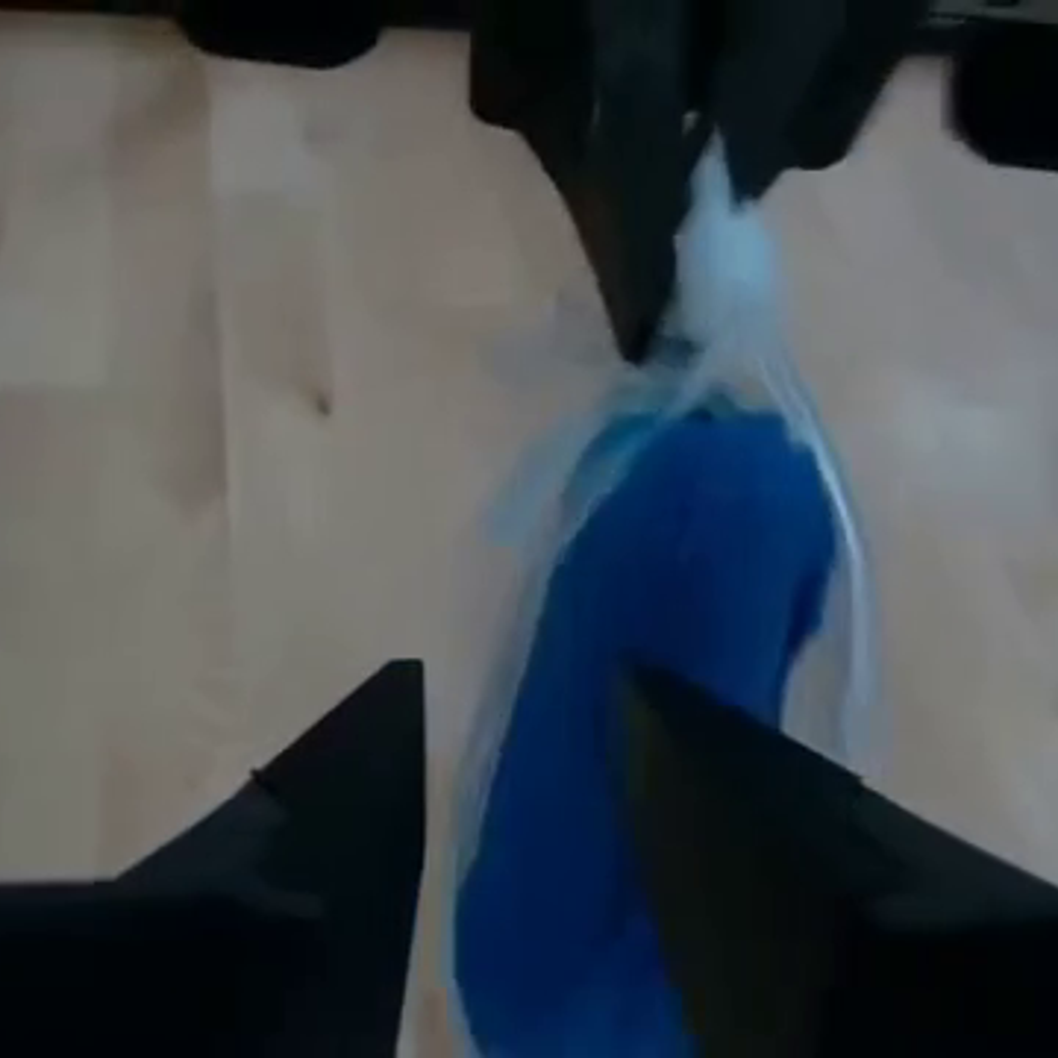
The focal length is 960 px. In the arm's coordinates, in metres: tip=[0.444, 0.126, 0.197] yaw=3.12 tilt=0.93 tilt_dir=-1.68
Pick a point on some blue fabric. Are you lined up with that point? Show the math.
Blue fabric: pixel (689, 583)
Spot straight below the gripper: (385, 961)
Error right in the image ≈ 0.019 m
Error up in the image ≈ 0.012 m
Image right, in the arm's axes = (cos(yaw), sin(yaw)) = (cos(3.12), sin(3.12)) = (-1.000, 0.022)
Image up, in the arm's axes = (-sin(yaw), cos(yaw)) = (-0.022, -1.000)
Move = error right × image right + error up × image up = 0.019 × (-1.000, 0.022) + 0.012 × (-0.022, -1.000) = (-0.019, -0.012) m
Target = tip + move = (0.444, 0.126) + (-0.019, -0.012) = (0.425, 0.114) m
Length of the move = √((-0.019)² + (-0.012)²) = 0.022 m
Lined up (within 0.02 m)? 0.022 ≥ 0.02, so no
